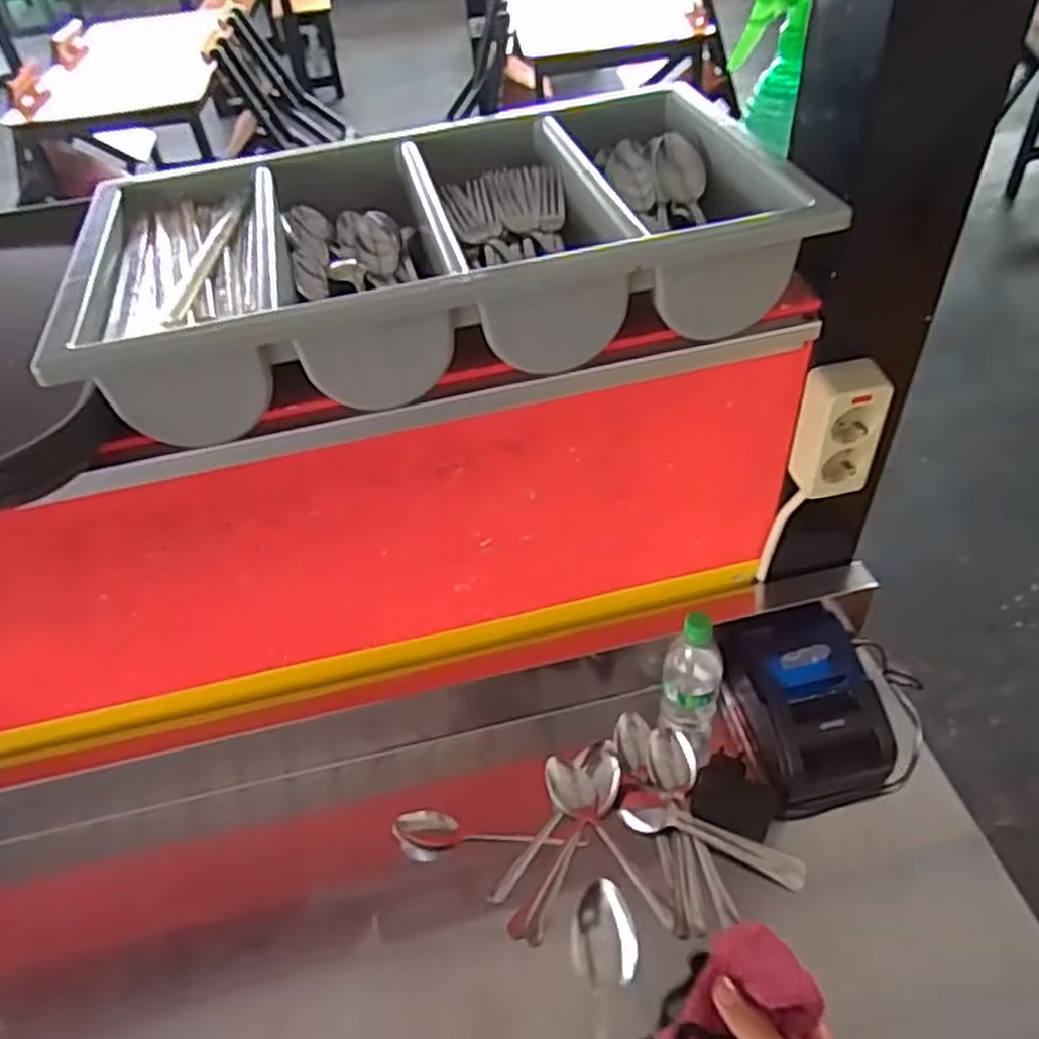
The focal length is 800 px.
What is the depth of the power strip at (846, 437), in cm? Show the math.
Edge pixels: (855, 360), (823, 499)
Actual size across the line of sight: about 11.8 cm
Size in the image = sqrt((855 - 823)^2 + (499 - 360)^2) = 143 px
Depth = focal length * actual size / size in the image = 800 * 11.8 / 143 = 66.0 cm
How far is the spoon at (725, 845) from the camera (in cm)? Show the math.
Edge pixels: (620, 809), (806, 879)
Actual size across the line of sight: about 18.3 cm
Size in the image = sqrt((806 - 620)^2 + (879 - 809)^2) = 199 px
Depth = focal length * actual size / size in the image = 800 * 18.3 / 199 = 73.6 cm
